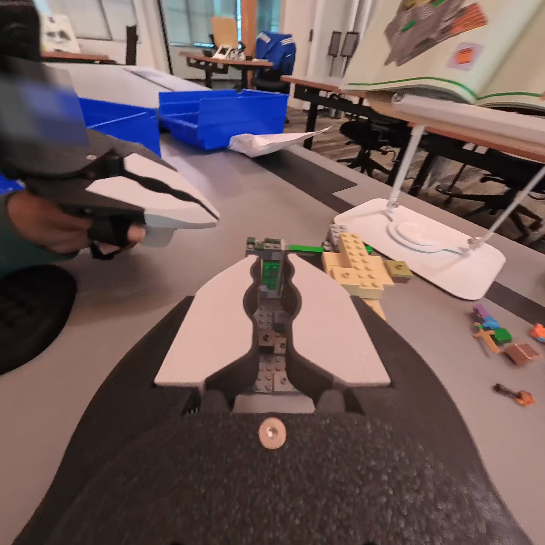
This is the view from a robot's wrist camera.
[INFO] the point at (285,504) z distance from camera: 4 cm
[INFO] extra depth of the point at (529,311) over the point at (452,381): 7 cm
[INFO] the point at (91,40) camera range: 496 cm
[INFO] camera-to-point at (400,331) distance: 24 cm
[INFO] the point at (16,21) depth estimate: 12 cm
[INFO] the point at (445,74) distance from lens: 24 cm
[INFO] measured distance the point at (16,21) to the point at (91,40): 786 cm
